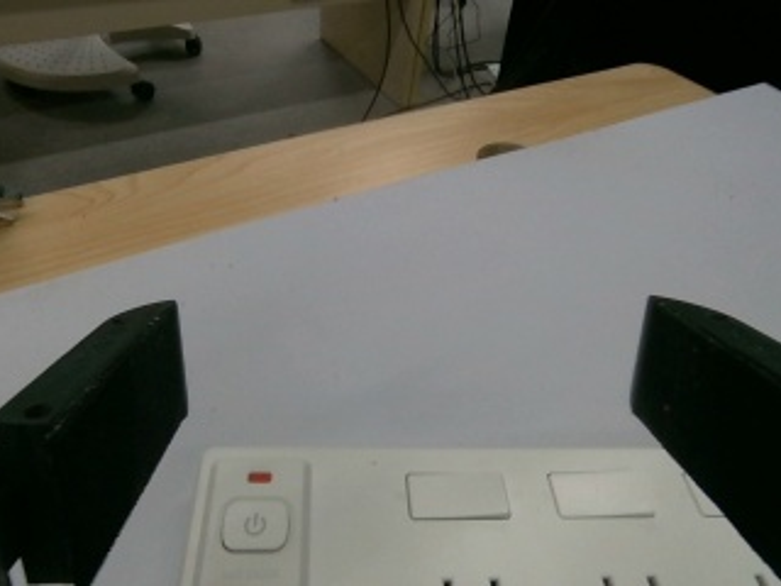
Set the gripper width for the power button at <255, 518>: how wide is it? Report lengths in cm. 1.8
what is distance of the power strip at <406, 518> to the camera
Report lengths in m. 0.150
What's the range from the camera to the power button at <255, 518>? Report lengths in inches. 5.7
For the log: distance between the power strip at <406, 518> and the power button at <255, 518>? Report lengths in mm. 42
